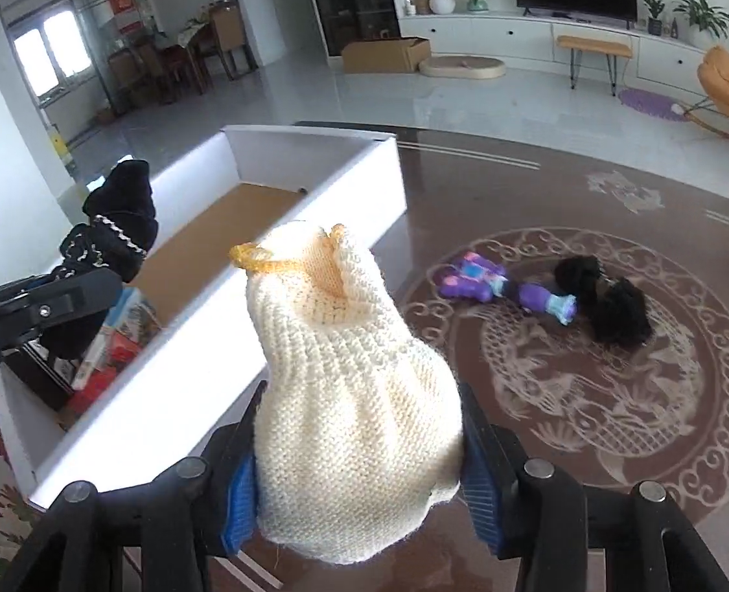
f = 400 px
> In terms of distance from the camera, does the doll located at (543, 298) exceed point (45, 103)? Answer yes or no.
no
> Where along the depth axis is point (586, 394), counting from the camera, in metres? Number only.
0.281
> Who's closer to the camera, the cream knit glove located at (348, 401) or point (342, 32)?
cream knit glove located at (348, 401)
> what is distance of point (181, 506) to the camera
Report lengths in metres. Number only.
0.065
